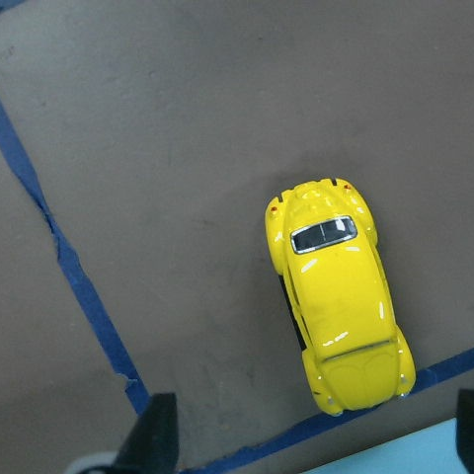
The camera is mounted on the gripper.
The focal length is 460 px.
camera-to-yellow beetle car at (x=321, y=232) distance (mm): 183
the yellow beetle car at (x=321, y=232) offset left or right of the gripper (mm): right by 4
